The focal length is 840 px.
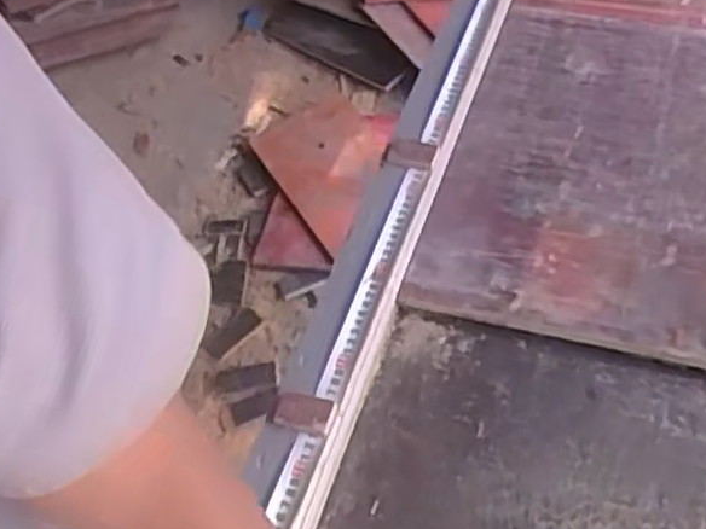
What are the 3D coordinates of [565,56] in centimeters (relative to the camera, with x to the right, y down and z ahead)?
(25.6, -25.2, 98.9)

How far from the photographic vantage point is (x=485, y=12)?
3.363 ft

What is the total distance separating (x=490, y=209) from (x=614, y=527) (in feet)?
1.089

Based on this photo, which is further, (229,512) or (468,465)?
(468,465)

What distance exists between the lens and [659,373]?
748 mm

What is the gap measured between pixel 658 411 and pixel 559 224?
210 millimetres

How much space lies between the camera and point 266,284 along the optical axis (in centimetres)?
176.2

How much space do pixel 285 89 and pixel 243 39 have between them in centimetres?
20.4

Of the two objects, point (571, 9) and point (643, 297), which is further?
point (571, 9)

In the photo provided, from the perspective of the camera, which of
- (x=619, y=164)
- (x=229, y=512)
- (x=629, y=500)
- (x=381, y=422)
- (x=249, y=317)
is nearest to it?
(x=229, y=512)

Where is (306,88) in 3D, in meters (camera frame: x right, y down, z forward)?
(-0.114, -0.433, 2.063)

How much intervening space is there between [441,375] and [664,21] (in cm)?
55.7

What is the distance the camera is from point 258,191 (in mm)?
1894

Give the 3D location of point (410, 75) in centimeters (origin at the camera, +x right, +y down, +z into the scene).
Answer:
(13.1, -43.4, 190.6)

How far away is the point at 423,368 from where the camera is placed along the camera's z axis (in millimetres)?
789

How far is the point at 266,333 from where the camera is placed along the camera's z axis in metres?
1.687

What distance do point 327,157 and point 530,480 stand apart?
1.264 m

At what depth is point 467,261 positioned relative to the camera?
0.825 metres

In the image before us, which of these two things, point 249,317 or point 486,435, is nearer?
point 486,435

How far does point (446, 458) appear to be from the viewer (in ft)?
2.427

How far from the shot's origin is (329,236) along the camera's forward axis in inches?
69.98

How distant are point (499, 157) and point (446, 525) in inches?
15.68

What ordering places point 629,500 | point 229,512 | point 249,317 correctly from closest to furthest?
1. point 229,512
2. point 629,500
3. point 249,317
